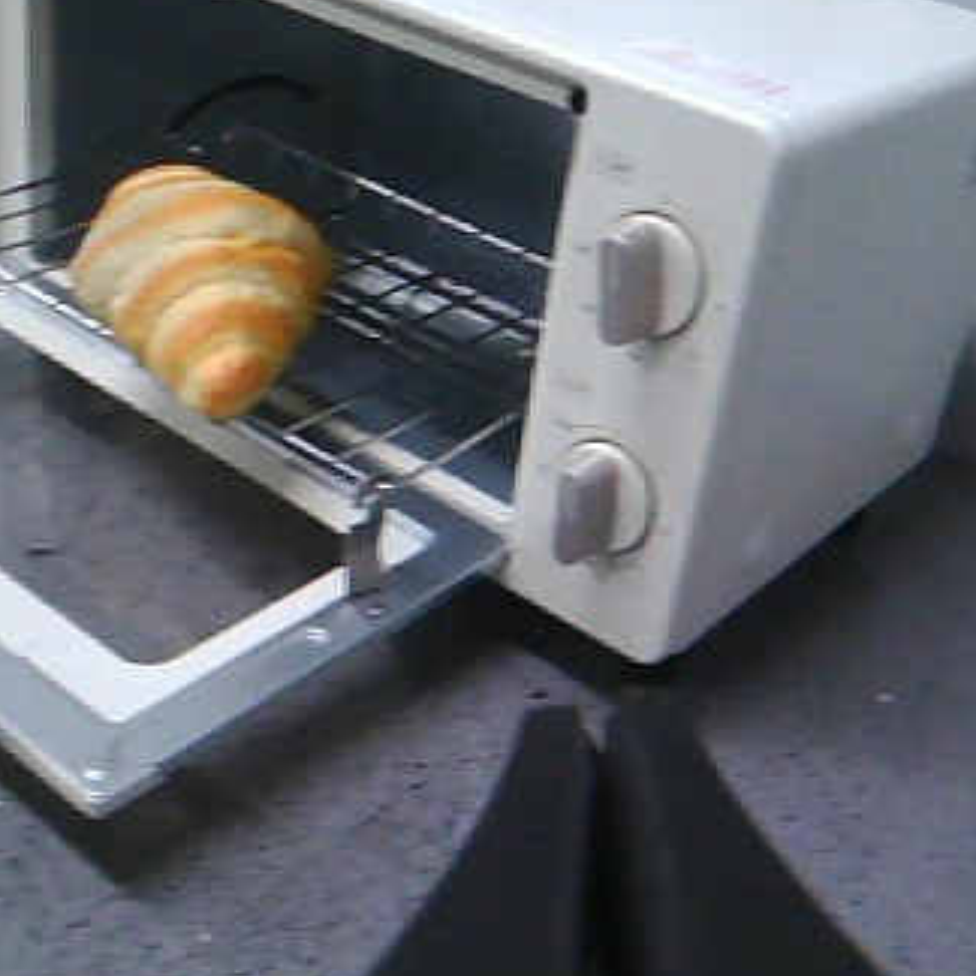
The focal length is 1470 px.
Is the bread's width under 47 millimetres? No.
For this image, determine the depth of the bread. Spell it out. Four hundred seventy-seven millimetres.
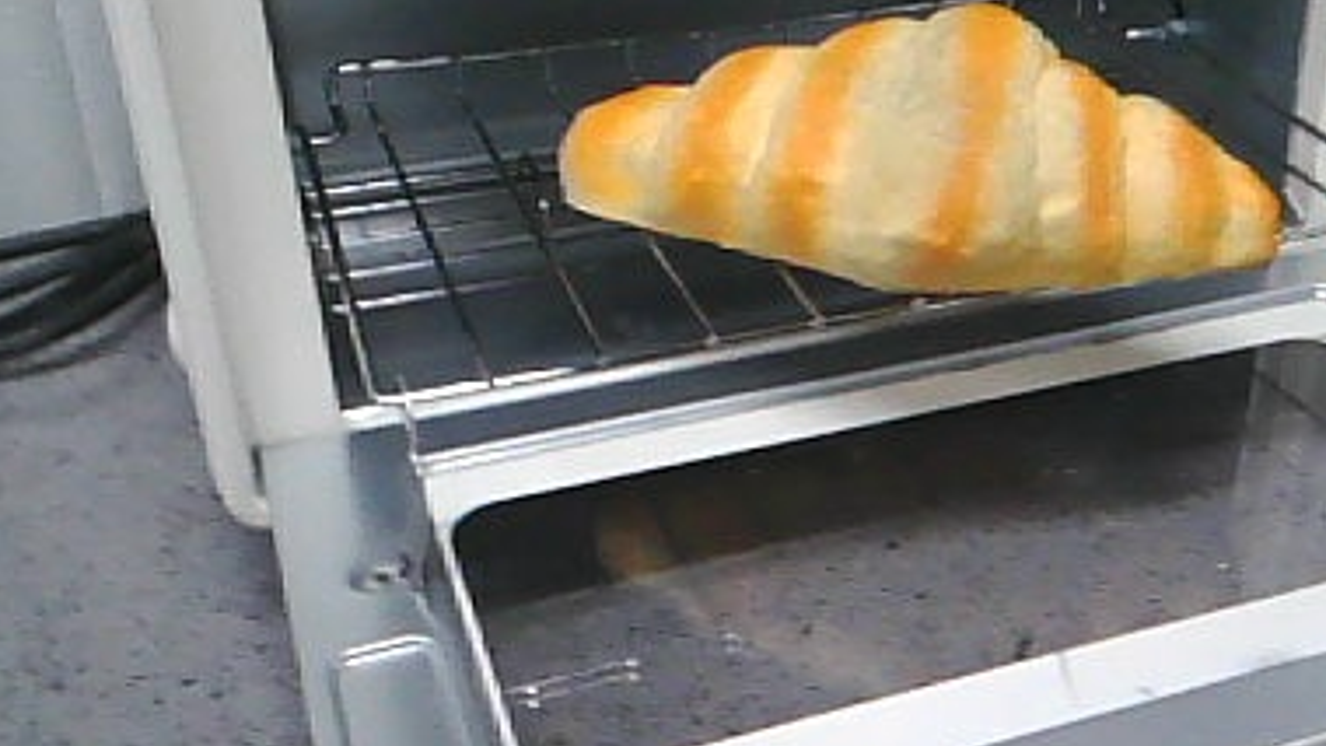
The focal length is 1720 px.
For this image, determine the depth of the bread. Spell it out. Three hundred forty-eight millimetres.
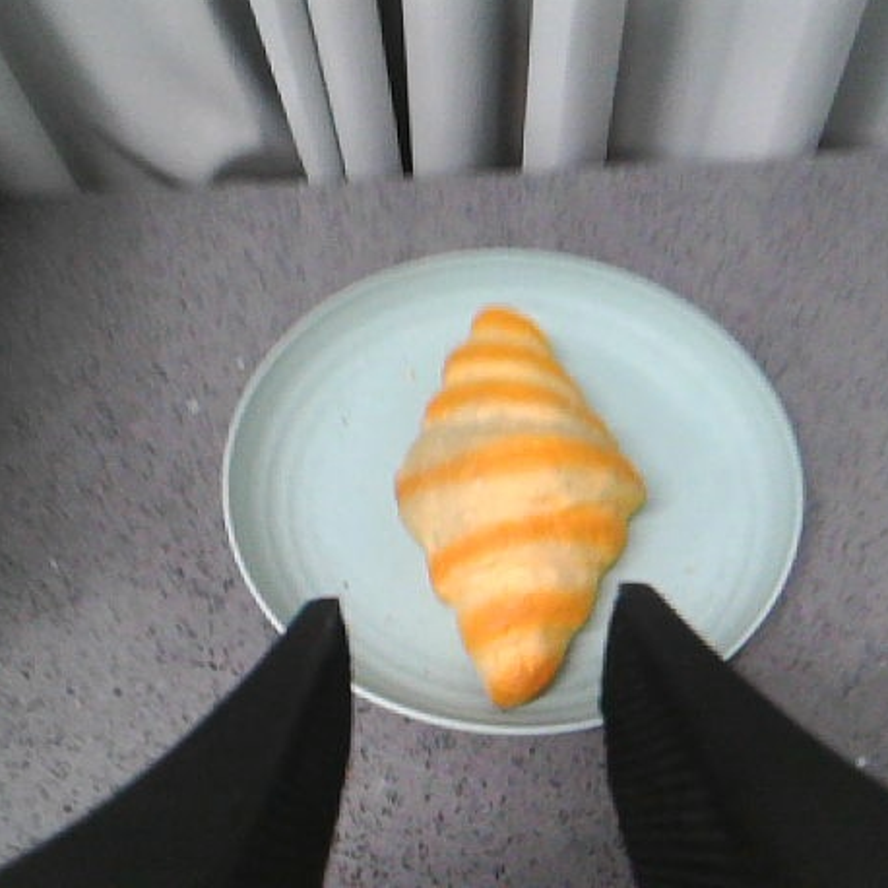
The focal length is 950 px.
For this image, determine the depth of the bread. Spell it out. Three hundred two millimetres.
